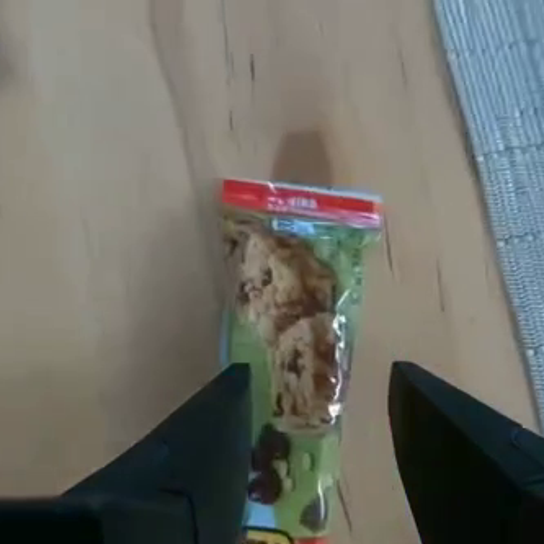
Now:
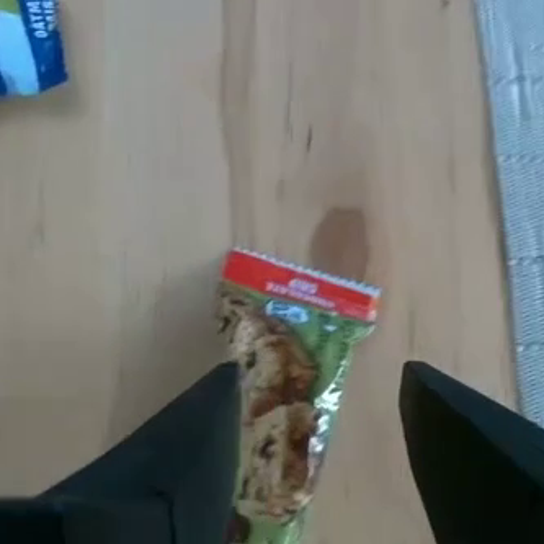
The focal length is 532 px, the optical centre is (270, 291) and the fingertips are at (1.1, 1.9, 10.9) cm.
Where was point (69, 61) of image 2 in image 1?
out of view
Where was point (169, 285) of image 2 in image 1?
[137, 233]
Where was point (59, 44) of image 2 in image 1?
out of view
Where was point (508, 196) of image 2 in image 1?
[466, 93]
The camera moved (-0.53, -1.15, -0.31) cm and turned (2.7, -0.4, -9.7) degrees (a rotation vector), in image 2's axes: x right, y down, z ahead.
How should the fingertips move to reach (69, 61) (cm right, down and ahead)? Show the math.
Same point in image 1: out of view, so can't triangulate
Depth ≈ 15.2 cm
Right of the camera = (x − centre x) × depth ÷ focal length = (69 − 270) × 15.2 ÷ 532 = -5.7 cm
Down from the camera = (y − centre y) × depth ÷ focal length = (61 − 291) × 15.2 ÷ 532 = -6.6 cm
Offset = (right, down, depth) − fingertips = (-5.7, -6.6, 15.2) − (1.1, 1.9, 10.9) = (-6.8, -8.5, 4.3) cm
Would closing now pinch that exact spot? no
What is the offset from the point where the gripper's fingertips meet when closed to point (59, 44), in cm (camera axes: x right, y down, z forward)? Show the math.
Same point in image 1: out of view, so can't triangulate
Depth ≈ 14.5 cm
Right of the camera = (x − centre x) × depth ÷ focal length = (59 − 270) × 14.5 ÷ 532 = -5.8 cm
Down from the camera = (y − centre y) × depth ÷ focal length = (44 − 291) × 14.5 ÷ 532 = -6.7 cm
Offset = (right, down, depth) − fingertips = (-5.8, -6.7, 14.5) − (1.1, 1.9, 10.9) = (-6.9, -8.6, 3.6) cm
Would closing now pinch that exact spot? no
